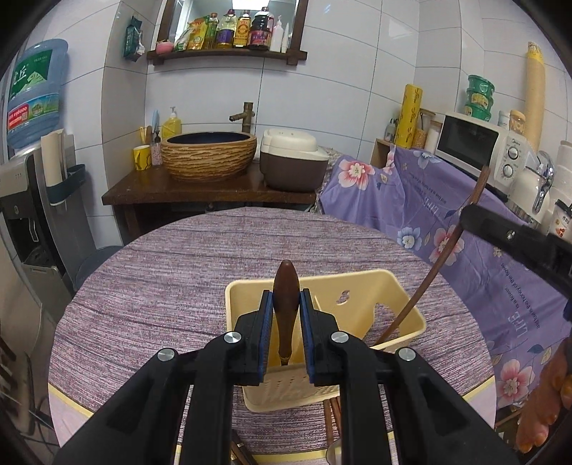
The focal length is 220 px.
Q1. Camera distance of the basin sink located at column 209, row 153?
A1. 626 millimetres.

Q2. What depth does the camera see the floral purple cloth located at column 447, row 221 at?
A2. Roughly 656 millimetres from the viewpoint.

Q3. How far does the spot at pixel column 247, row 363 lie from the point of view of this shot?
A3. I'd estimate 69 millimetres.

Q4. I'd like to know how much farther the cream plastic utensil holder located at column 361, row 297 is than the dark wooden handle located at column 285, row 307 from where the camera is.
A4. 78 millimetres behind.

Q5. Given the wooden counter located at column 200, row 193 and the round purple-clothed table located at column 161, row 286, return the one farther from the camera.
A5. The wooden counter is farther.

